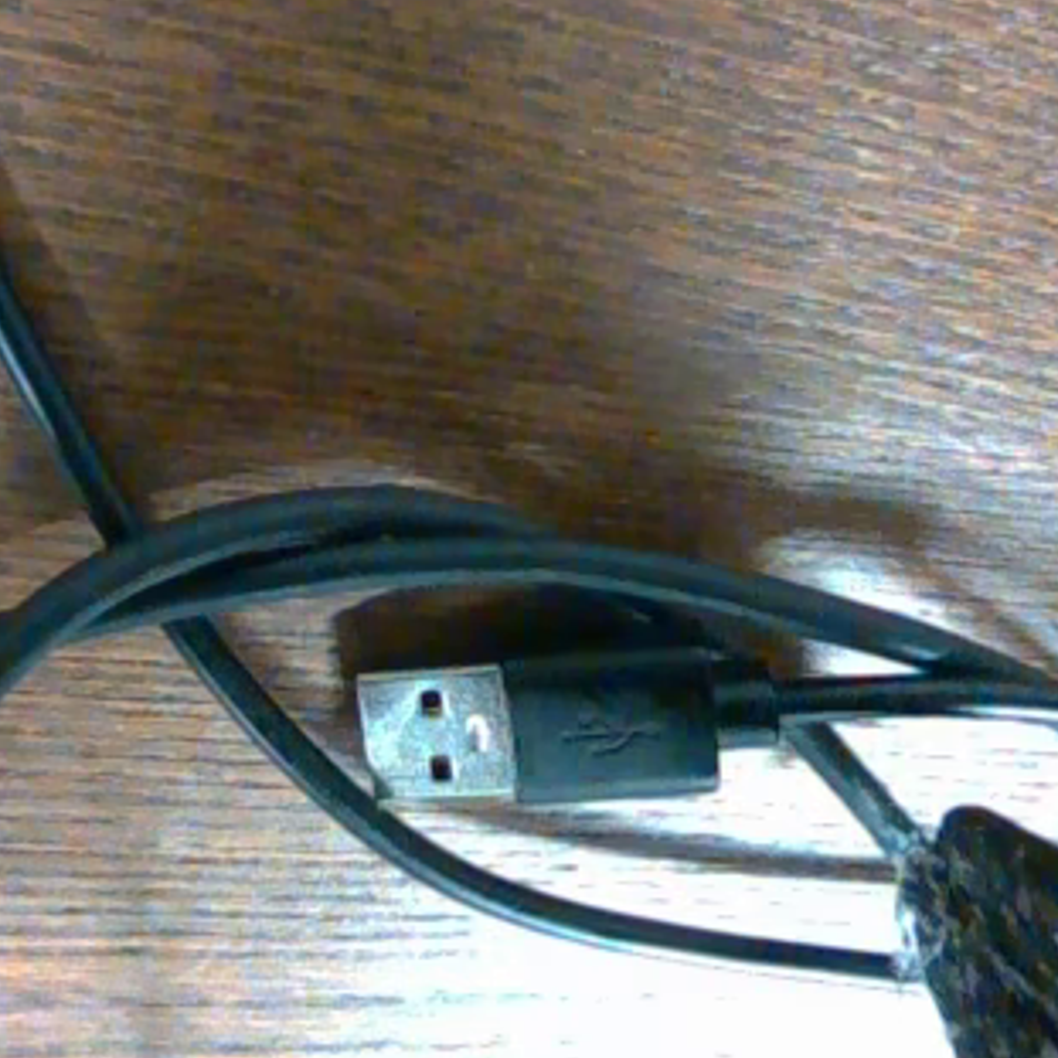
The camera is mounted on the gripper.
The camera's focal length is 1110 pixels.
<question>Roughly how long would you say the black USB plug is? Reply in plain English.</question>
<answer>Roughly 3.1 cm.</answer>
